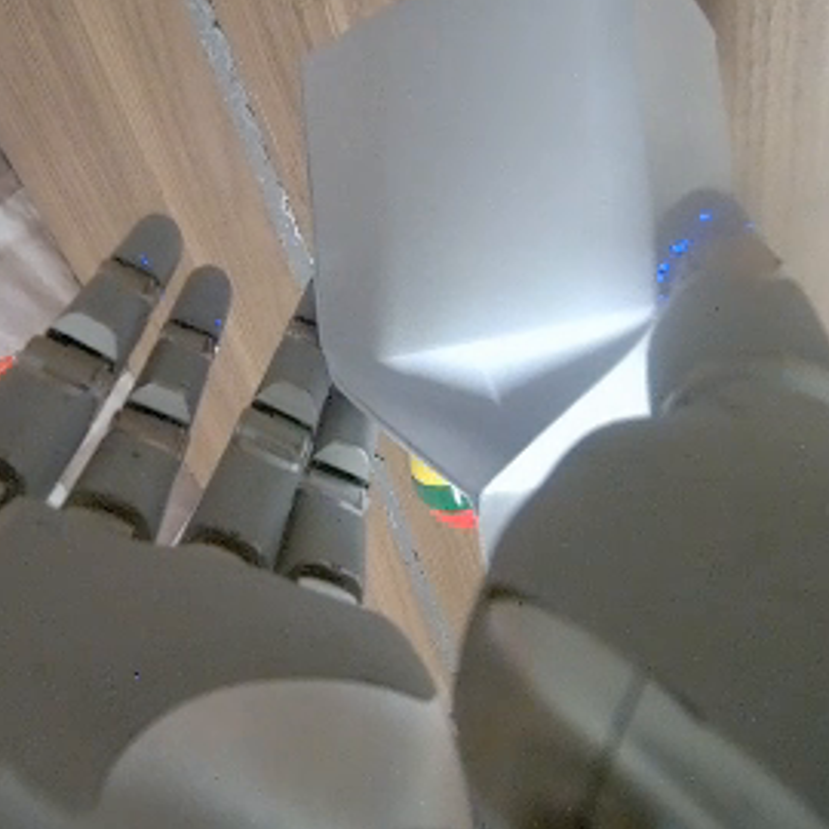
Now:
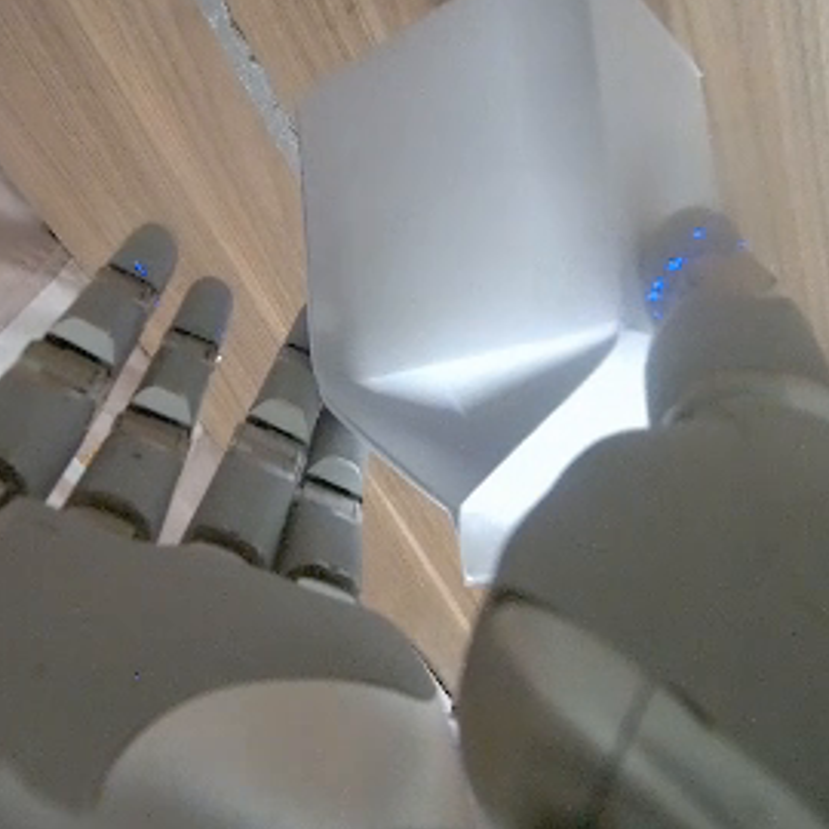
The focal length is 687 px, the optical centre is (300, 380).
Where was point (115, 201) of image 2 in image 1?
[70, 140]
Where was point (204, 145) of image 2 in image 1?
[161, 102]
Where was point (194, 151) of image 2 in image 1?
[151, 106]
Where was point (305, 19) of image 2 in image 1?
out of view
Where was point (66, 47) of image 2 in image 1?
out of view
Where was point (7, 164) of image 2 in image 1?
out of view
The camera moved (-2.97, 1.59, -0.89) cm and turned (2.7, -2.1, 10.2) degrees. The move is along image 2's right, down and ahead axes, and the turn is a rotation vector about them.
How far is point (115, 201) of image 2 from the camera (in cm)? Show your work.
In image 1: (70, 140)
Lens distortion: small, but non-square pixels can throw off triangulation
Depth by eye ≈ 47.4 cm
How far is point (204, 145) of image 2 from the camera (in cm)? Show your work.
In image 1: (161, 102)
Lens distortion: small, but non-square pixels can throw off triangulation
Depth by eye ≈ 39.8 cm
